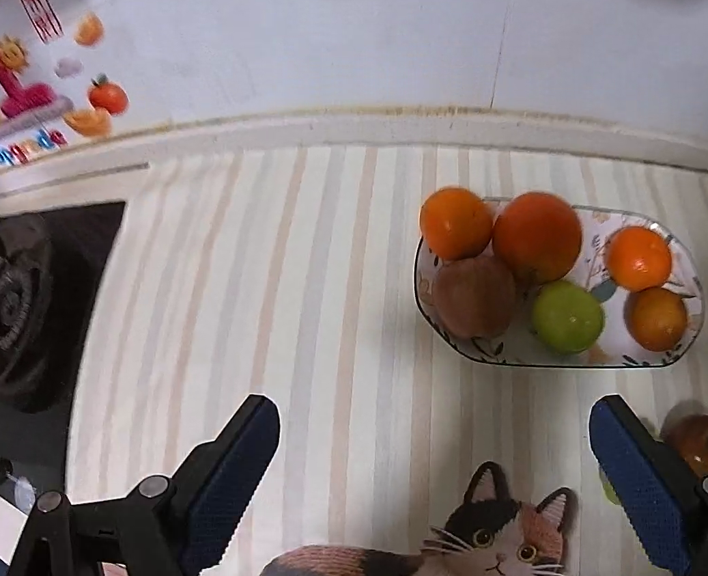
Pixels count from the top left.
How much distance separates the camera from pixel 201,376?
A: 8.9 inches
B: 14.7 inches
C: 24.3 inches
B
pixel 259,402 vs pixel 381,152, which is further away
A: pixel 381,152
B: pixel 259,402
A
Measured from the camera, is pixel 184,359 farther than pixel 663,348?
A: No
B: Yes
B
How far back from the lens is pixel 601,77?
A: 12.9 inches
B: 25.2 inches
A
